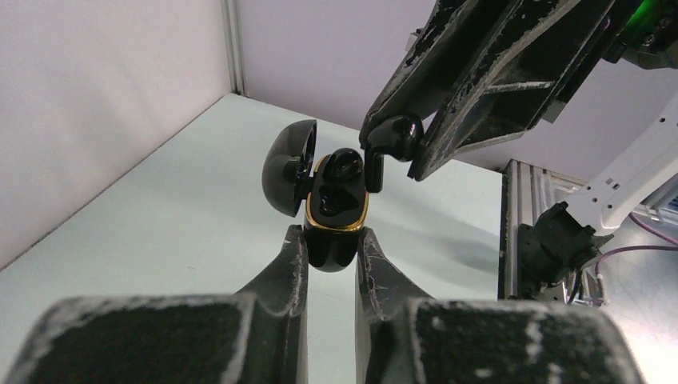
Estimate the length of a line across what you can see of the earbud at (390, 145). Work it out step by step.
True size ≈ 2.3 cm
Edges: (365, 171), (419, 118)
Size in pixels = √((419 − 365)² + (171 − 118)²) = 76 px
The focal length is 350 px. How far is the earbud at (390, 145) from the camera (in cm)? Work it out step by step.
Distance from the camera = focal length × true size / size in pixels = 350 × 2.3 / 76 = 10.6 cm
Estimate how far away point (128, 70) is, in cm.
60.2
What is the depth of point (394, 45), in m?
0.733
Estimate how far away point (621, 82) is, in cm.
63.6
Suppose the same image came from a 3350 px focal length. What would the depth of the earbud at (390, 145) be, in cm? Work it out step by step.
Distance from the camera = focal length × true size / size in pixels = 3350 × 2.3 / 76 = 101.4 cm
